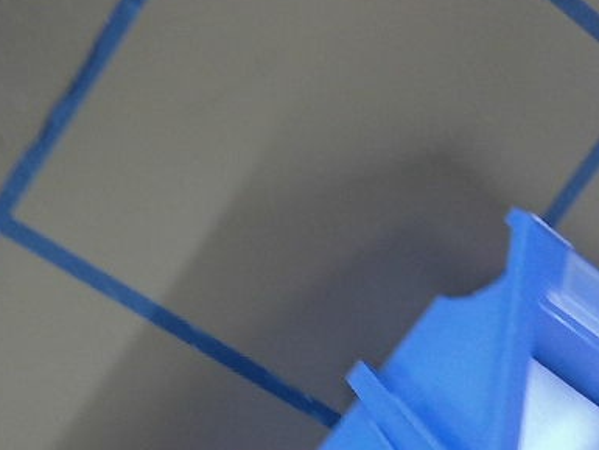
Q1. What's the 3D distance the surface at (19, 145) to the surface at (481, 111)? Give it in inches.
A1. About 9.3in.

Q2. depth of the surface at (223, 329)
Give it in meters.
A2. About 0.381m.

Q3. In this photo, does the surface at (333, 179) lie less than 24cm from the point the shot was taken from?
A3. No.

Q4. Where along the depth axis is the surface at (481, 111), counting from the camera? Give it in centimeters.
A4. About 39.2cm.

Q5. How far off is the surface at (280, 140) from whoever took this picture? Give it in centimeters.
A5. About 37.1cm.

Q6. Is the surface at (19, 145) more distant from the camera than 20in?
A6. No.

